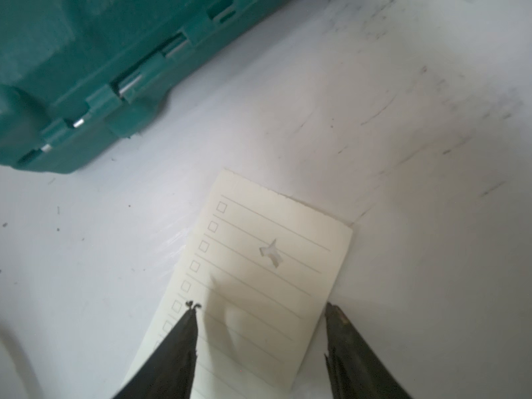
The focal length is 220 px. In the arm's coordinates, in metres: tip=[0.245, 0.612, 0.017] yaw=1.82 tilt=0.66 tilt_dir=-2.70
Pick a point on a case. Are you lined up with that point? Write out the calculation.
Case: pixel (20, 68)
Where the gripper would land, going straight down: (260, 319)
Error right in the picture: about -0.082 m
Error up in the picture: about 0.088 m
Picture right, in the arm's axes = (cos(yaw), sin(yaw)) = (cos(1.82), sin(1.82)) = (-0.247, 0.969)
Picture up, in the arm's axes = (-sin(yaw), cos(yaw)) = (-0.969, -0.247)
Move = error right * picture right + error up * picture up = -0.082 * (-0.247, 0.969) + 0.088 * (-0.969, -0.247) = (-0.065, -0.101) m
Target = tip + move = (0.245, 0.612) + (-0.065, -0.101) = (0.180, 0.511) m
Length of the move = sqrt((-0.065)^2 + (-0.101)^2) = 0.120 m
Lined up (within 0.02 m)? 0.120 >= 0.02, so no
